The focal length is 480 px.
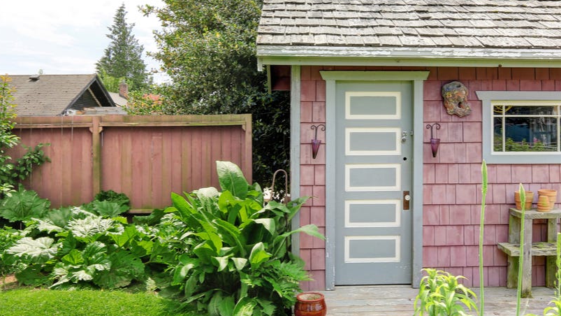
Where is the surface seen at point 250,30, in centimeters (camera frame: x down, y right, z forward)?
(-221, -51, 836)

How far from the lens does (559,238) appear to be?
1849 millimetres

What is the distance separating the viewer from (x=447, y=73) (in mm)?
4623

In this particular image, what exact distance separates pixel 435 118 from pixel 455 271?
1.56 meters

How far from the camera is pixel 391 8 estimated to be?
551cm

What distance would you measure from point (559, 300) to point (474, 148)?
2966 millimetres

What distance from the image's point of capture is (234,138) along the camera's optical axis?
20.2 feet

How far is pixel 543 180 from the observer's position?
15.2ft

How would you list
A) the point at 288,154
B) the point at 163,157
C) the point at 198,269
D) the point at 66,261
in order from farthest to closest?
1. the point at 288,154
2. the point at 163,157
3. the point at 66,261
4. the point at 198,269

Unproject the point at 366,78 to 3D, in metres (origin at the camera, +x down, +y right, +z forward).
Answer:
(-0.78, 0.85, 4.64)

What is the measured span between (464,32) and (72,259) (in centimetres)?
452

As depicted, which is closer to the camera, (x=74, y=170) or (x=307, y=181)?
(x=307, y=181)

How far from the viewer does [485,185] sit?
1987mm

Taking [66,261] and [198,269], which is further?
[66,261]

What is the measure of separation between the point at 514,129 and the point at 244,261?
9.76ft

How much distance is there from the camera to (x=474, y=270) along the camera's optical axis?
184 inches

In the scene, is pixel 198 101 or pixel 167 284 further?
pixel 198 101

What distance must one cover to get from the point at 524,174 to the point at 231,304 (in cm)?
312

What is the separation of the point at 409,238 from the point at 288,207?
1287mm

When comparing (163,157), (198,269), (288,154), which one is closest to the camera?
(198,269)

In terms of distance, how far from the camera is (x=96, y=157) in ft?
20.6

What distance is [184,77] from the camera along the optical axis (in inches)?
361

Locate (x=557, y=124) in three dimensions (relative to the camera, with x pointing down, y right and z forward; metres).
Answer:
(-0.34, 2.83, 4.67)
